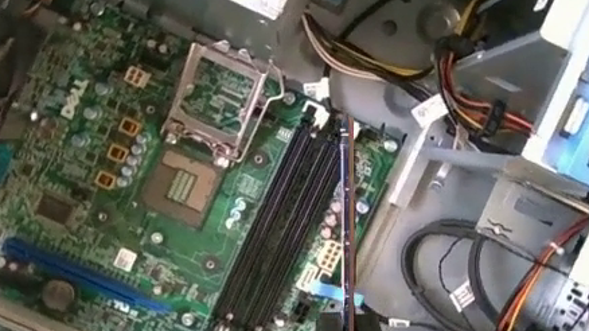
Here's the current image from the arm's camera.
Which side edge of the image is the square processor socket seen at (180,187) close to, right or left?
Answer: left
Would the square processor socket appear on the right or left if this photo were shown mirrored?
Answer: right
